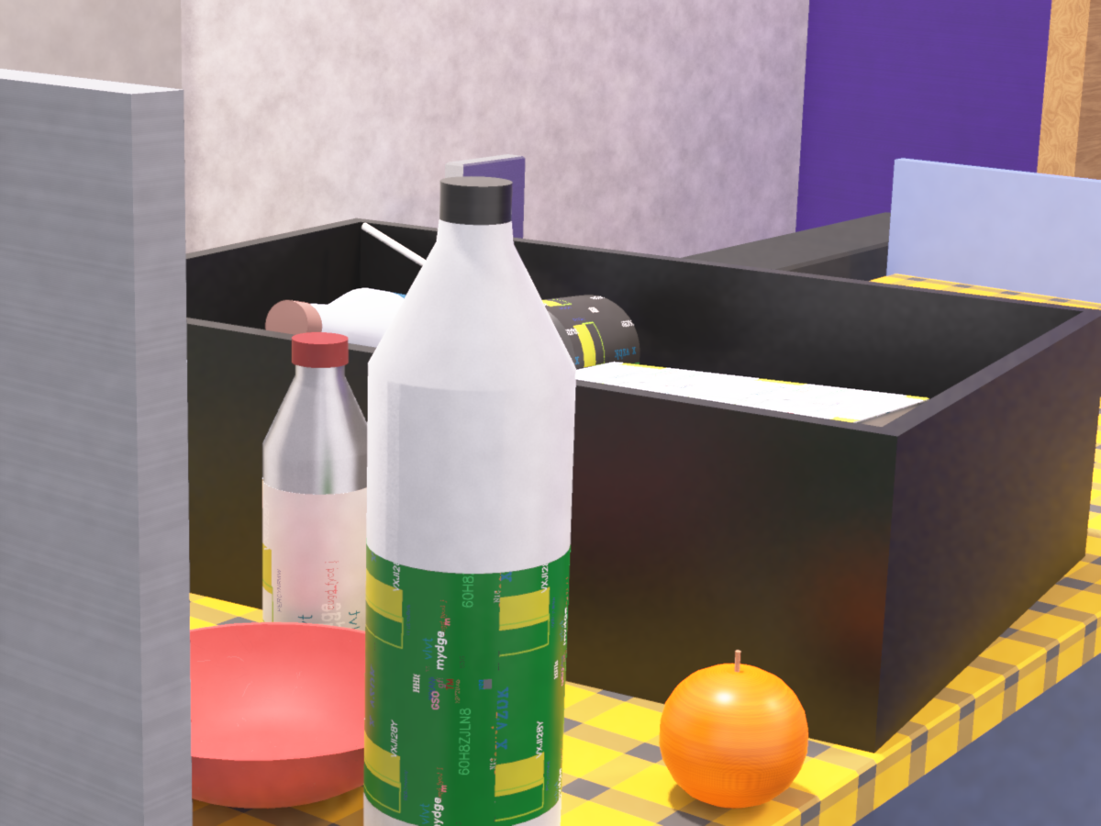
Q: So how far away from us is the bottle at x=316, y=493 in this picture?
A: approx. 110.9 cm
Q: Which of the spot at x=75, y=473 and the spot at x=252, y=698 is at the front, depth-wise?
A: the spot at x=75, y=473
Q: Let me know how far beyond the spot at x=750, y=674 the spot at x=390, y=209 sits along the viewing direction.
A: approx. 341.3 cm
